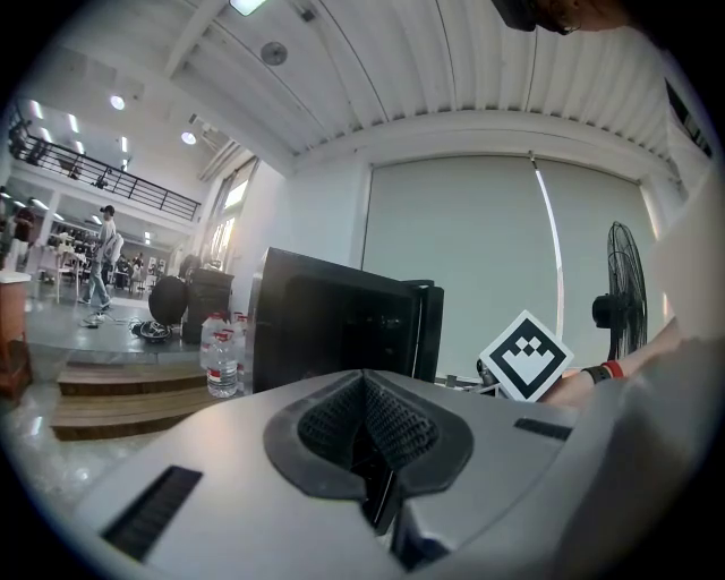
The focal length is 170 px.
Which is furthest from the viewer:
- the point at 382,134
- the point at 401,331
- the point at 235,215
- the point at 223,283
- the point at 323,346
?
the point at 235,215

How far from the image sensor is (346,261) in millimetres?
1589

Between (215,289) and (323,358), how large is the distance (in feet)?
6.777

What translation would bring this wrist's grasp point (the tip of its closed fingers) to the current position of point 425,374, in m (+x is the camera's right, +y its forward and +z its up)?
(0.160, 0.302, -0.173)

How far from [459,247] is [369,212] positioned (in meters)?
1.030

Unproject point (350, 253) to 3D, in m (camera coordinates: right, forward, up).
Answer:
(-0.108, 1.603, 0.345)

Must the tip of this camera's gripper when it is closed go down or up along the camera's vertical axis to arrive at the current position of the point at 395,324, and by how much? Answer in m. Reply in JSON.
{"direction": "down", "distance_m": 0.044}

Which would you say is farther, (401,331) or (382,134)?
(382,134)

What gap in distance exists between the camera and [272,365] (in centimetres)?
24.8

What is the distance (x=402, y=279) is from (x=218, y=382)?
1884 millimetres

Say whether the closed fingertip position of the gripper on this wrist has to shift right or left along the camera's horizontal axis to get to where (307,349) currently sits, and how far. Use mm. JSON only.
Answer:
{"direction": "left", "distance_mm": 199}

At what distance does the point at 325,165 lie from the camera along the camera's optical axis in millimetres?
1963

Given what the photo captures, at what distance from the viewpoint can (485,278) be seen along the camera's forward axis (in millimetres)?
1307

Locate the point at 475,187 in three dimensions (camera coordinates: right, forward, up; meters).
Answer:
(1.150, 1.403, 1.038)

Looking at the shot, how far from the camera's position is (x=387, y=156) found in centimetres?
178.0

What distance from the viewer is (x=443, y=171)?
1.561 meters

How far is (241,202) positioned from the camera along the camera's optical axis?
11.696ft

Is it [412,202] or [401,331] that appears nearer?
[401,331]

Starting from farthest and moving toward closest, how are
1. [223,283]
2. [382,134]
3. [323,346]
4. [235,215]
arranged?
[235,215] > [223,283] > [382,134] > [323,346]

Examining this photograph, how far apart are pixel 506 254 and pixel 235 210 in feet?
18.238

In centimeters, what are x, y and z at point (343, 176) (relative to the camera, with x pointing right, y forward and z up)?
(-21.3, 179.6, 133.4)

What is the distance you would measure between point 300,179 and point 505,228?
2562 mm

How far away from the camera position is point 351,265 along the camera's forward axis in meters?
1.616

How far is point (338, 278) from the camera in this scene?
327mm

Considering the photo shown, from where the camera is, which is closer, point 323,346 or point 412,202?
point 323,346

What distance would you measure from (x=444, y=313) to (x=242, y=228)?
3.341 m

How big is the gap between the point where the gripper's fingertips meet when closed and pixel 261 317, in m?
0.210
